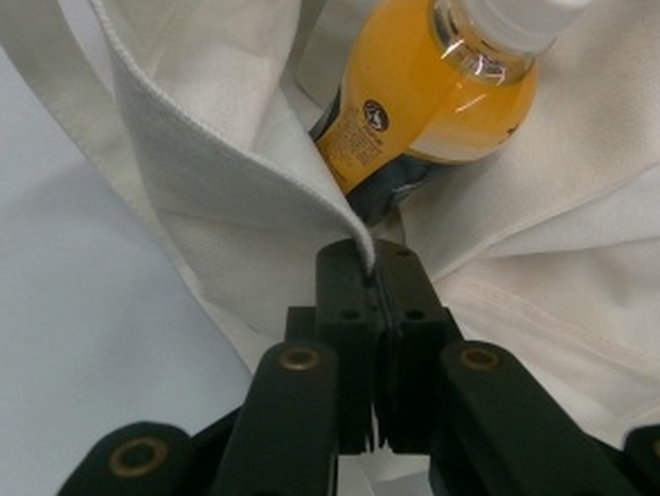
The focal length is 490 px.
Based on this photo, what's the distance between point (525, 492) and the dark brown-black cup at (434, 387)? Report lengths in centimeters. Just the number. Not in the image.
